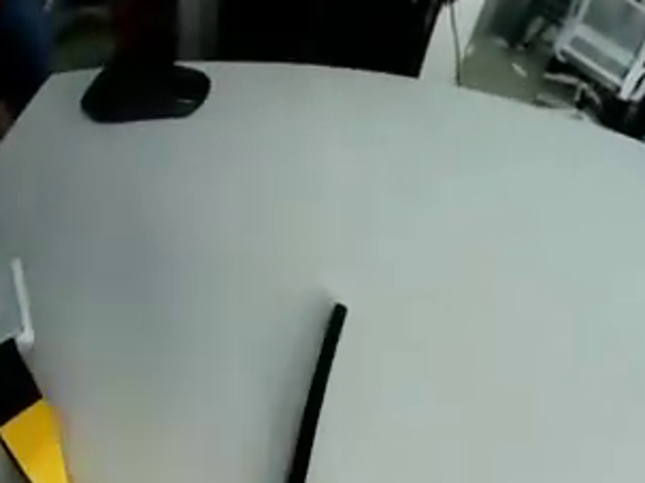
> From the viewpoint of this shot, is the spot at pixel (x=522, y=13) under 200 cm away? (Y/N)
N
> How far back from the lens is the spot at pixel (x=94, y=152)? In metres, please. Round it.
0.28 m
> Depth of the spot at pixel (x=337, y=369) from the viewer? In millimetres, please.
190 mm
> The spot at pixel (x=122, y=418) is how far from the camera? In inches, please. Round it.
6 in
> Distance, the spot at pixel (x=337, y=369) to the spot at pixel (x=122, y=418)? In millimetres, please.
94 mm
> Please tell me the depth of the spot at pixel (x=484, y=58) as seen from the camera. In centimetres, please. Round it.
319 cm
